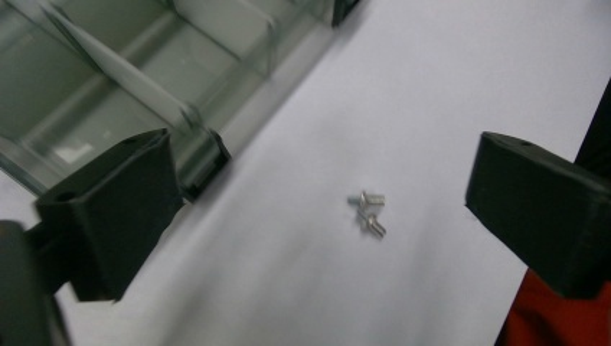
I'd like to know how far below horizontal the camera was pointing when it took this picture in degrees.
about 73°
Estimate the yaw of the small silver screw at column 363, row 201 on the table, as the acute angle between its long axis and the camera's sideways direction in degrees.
about 1°
